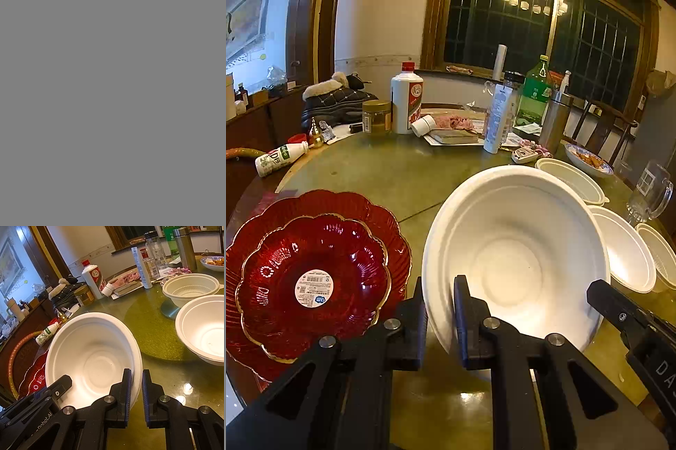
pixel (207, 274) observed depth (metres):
0.380
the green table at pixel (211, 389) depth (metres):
0.162
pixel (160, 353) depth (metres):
0.245
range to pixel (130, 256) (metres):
1.481
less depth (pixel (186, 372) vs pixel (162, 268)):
pixel (186, 372)
